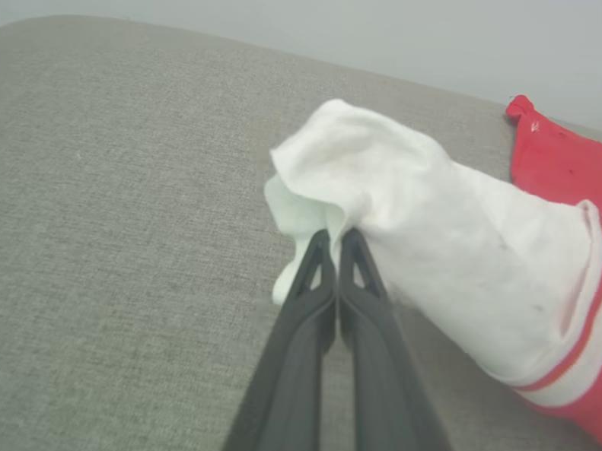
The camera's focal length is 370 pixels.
- Which has the lower depth value, the surface at 537,433 or the surface at 397,139?
A. the surface at 537,433
B. the surface at 397,139
- B
- Estimate the camera's range to the pale wall near 400,11.
A. 49.5 centimetres
B. 27.1 centimetres
- A
- How far away from the viewer does the surface at 589,438 sit?
A. 14.6 centimetres
B. 9.0 centimetres
- A
- If you measured from the camera, would the surface at 385,84 or the surface at 79,426 be closer?
A. the surface at 79,426
B. the surface at 385,84
- A
- What's the distance to the surface at 51,65 from the camera position?
A. 20.6 centimetres
B. 30.2 centimetres
- B
- how far away is the pale wall near 400,11 from the surface at 397,139
A. 97.8 centimetres
B. 13.0 centimetres
C. 50.0 centimetres
D. 25.5 centimetres
- C
- Could you estimate how far the surface at 519,355 is from the camera?
A. 4.8 centimetres
B. 2.2 centimetres
C. 1.0 centimetres
D. 10.5 centimetres
- D
